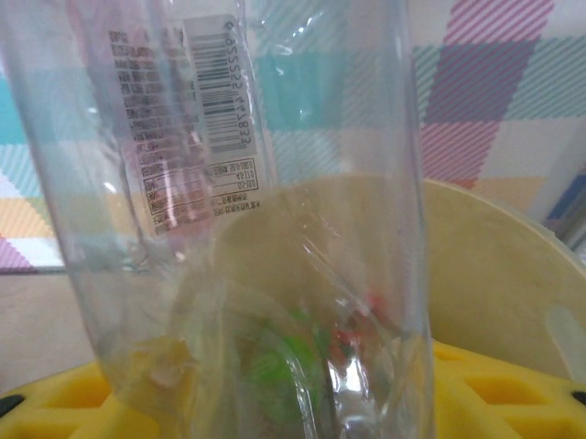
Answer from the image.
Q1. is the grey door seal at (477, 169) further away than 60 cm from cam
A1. I can't find the grey door seal in this picture.

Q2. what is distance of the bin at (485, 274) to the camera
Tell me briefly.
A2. Approximately 27.6 cm.

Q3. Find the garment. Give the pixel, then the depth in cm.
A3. I don't see any garment in this image.

